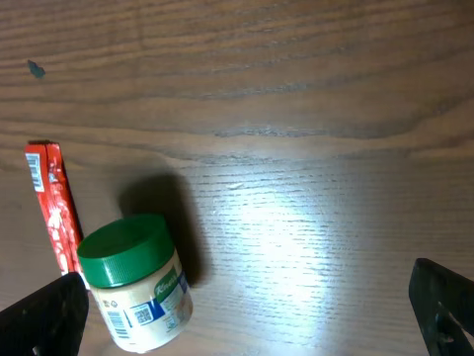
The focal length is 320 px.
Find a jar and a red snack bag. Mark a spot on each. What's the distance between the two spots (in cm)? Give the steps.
Jar: at (127, 253), depth ~ 21.1 cm
Red snack bag: at (43, 157), depth ~ 26.8 cm
Offset in the image plane ~ 11.3 cm
Depth offset = 26.8 - 21.1 = 5.7 cm
Total distance = sqrt(offset in the image plane**2 + depth offset**2) = sqrt(11.3**2 + 5.7**2) = 12.7 cm
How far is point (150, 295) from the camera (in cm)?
22.1
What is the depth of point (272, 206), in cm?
23.3
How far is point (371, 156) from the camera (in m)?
0.202
